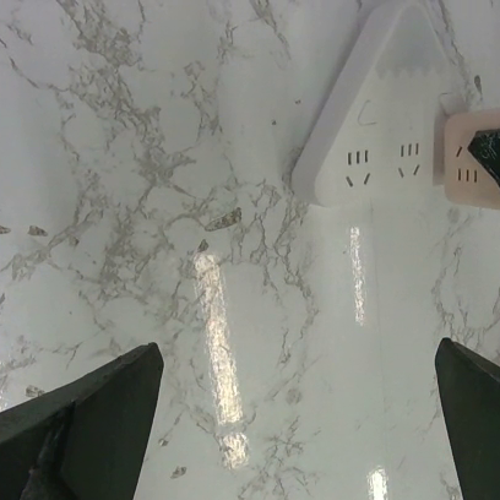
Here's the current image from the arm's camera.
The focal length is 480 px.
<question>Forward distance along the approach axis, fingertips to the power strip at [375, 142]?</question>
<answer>0.19m</answer>
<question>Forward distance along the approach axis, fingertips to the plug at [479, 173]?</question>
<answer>0.16m</answer>
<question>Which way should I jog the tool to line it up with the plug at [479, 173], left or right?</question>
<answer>right</answer>
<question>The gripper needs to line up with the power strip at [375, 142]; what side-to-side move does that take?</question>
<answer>right: 0.05m</answer>
